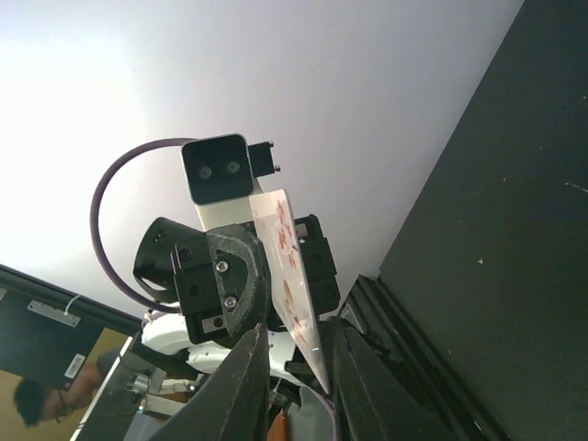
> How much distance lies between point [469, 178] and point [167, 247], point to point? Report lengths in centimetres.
44 cm
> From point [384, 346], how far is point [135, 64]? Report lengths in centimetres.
64 cm
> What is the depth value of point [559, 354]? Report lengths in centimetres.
29 cm
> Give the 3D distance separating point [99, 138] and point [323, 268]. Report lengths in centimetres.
61 cm
